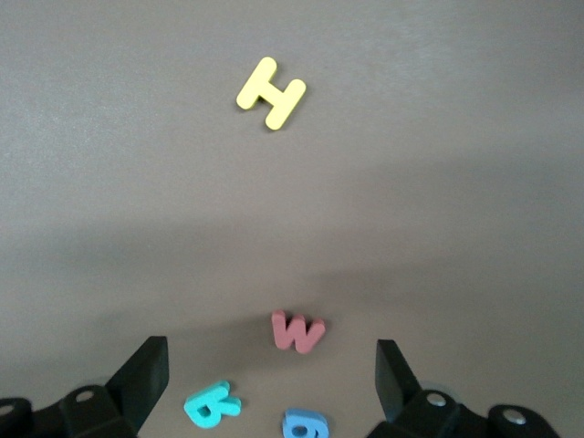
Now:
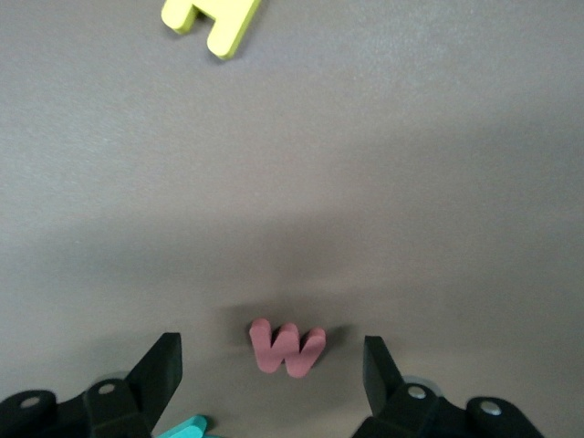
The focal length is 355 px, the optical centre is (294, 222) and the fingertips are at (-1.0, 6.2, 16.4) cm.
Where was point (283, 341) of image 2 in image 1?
[294, 327]
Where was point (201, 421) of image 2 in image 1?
[225, 383]
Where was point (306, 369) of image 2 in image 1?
[310, 347]
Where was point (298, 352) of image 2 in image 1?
[305, 335]
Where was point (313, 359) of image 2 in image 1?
[316, 341]
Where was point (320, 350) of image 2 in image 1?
[322, 335]
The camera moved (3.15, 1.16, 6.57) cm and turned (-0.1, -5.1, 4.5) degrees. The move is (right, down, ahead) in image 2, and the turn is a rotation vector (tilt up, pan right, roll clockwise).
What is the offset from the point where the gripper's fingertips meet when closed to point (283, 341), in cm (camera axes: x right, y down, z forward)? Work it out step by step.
In image 1: (294, 327)
Lens distortion: small
Without the rotation = (294, 327) rotated by (0.1, 5.1, -4.5) degrees = (334, 325)
Shift in x = 334 - 283 = 51 px
Pixels from centre = 334 - 294 = 40 px
Depth = (focal length × move right - pixels from centre × move ahead) / shift = (355 × 3.15 - 40 × 6.57) / 51 = (1118.25 - 262.8) / 51 = 855.45 / 51 = 16.8 cm
Right of the camera = (x - centre x) × depth / focal length = (283 - 294) × 16.8 / 355 = -0.5 cm
Down from the camera = (y - centre y) × depth / focal length = (341 - 222) × 16.8 / 355 = 5.6 cm
From the fingertips = (right, down, depth) - fingertips = (-0.5, 5.6, 16.8) - (-1.0, 6.2, 16.4) = (0.5, -0.6, 0.4) cm
Is that point where the fingertips would close? yes
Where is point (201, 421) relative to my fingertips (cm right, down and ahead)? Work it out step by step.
In image 1: (225, 383)
Lens distortion: small
Without the rotation = (225, 383) rotated by (0.1, 5.1, -4.5) degrees = (270, 384)
Shift in x = 270 - 201 = 69 px
Pixels from centre = 270 - 294 = -24 px
Depth = (focal length × move right - pixels from centre × move ahead) / shift = (355 × 3.15 - (-24) × 6.57) / 69 = (1118.25 - (-157.68)) / 69 = 1275.93 / 69 = 18.5 cm
Right of the camera = (x - centre x) × depth / focal length = (201 - 294) × 18.5 / 355 = -4.8 cm
Down from the camera = (y - centre y) × depth / focal length = (421 - 222) × 18.5 / 355 = 10.4 cm
From the fingertips = (right, down, depth) - fingertips = (-4.8, 10.4, 18.5) - (-1.0, 6.2, 16.4) = (-3.8, 4.2, 2.1) cm
Is that point where the fingertips would close? no
